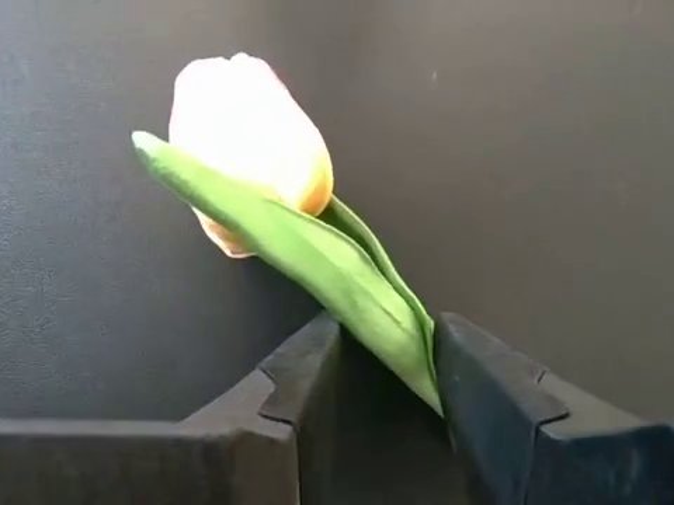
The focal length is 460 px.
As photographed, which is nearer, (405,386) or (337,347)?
(337,347)

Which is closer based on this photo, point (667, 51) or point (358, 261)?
point (358, 261)

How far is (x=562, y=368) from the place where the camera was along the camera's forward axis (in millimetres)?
127

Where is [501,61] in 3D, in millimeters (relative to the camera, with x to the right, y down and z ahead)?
(55, -63, 148)

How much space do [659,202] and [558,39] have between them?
0.063 meters

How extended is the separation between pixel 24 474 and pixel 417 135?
0.128 m

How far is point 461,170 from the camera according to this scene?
13.9cm

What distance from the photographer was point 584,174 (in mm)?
140

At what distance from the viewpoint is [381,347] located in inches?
3.90

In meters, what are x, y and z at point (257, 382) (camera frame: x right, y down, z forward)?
(-0.012, 0.020, 0.070)

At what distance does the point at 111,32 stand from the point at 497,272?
0.146 meters

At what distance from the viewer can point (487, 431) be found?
7.4 cm

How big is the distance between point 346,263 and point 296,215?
0.014 meters

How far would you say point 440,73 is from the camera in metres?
0.147

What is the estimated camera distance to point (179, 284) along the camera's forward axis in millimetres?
130

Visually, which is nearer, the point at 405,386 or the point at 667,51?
the point at 405,386

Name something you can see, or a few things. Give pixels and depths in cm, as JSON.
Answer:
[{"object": "pale pink tulip", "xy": [247, 140], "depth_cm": 9.2}]

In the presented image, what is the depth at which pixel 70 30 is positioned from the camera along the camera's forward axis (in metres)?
0.152
